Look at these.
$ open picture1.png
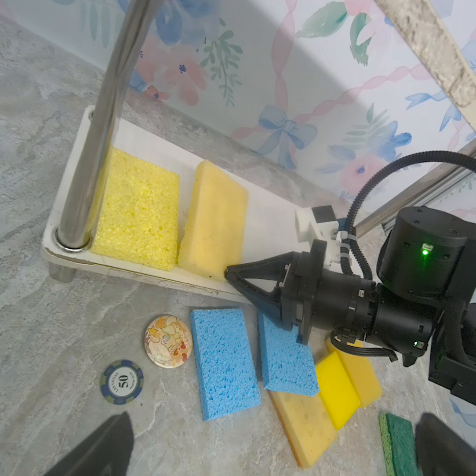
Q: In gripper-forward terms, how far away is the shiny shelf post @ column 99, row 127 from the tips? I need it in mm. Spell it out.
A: one hundred twenty-eight millimetres
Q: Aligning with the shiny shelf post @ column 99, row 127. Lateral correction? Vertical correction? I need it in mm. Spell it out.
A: left ninety-nine millimetres and up seventy-six millimetres
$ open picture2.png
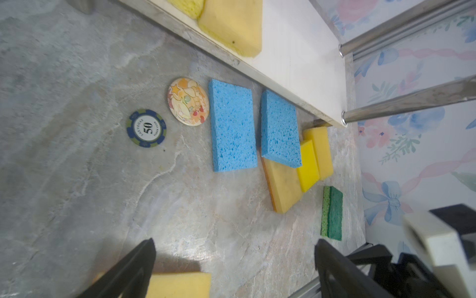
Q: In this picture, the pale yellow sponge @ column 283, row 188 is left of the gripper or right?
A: right
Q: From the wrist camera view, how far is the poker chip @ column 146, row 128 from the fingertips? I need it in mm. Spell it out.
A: one hundred fifty-two millimetres
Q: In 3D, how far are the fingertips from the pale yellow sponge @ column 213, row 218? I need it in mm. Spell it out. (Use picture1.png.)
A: two hundred ninety-two millimetres
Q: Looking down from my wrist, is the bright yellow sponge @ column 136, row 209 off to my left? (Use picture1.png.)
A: yes
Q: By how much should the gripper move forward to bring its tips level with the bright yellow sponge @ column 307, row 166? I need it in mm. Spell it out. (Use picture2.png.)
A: two hundred thirty millimetres
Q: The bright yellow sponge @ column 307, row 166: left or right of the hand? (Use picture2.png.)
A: right
